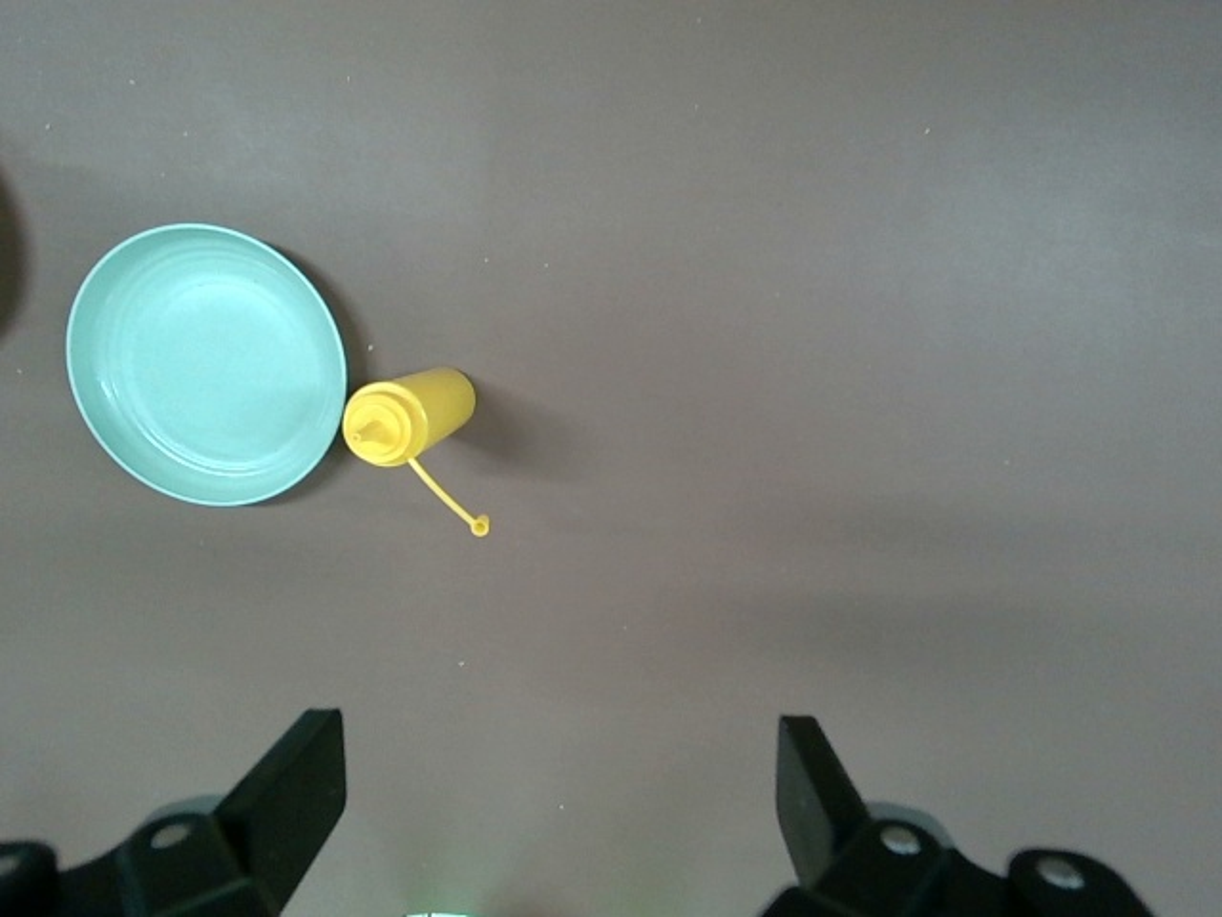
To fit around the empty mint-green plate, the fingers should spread 7.9 in.
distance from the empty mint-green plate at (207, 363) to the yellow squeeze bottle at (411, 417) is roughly 9.3 in
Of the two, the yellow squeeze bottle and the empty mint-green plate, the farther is the empty mint-green plate.
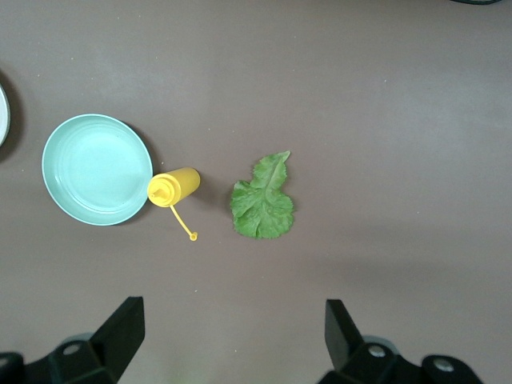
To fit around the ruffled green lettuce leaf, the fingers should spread 3.8 in.
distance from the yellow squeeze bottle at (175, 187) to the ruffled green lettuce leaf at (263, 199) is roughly 7.3 in
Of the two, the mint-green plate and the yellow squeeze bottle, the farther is the mint-green plate.
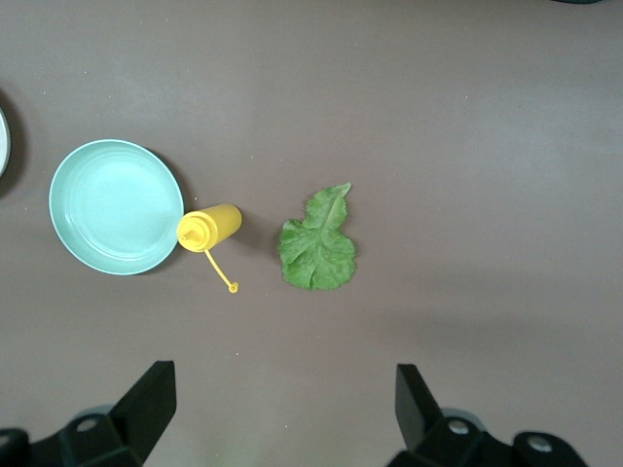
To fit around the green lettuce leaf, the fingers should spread 3.8 in.
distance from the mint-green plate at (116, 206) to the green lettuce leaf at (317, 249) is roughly 12.2 in
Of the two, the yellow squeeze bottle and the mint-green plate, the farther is the mint-green plate.
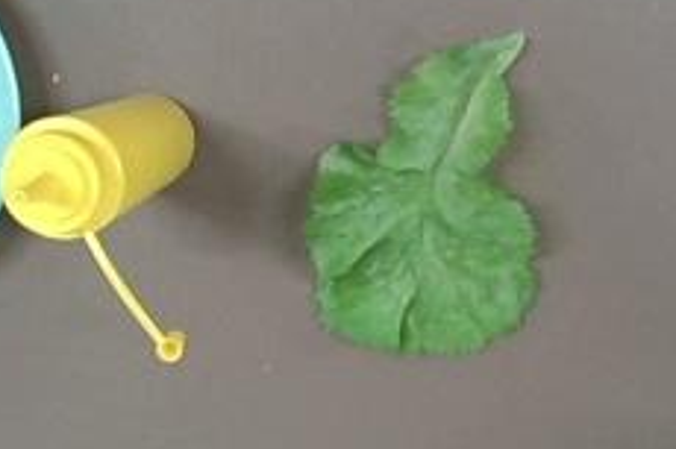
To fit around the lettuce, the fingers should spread 3.8 in.
